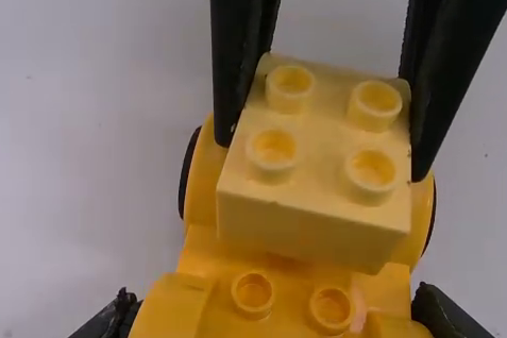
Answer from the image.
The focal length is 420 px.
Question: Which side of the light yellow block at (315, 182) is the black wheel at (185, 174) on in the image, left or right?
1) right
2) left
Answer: 2

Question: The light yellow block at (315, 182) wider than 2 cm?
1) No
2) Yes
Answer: 2

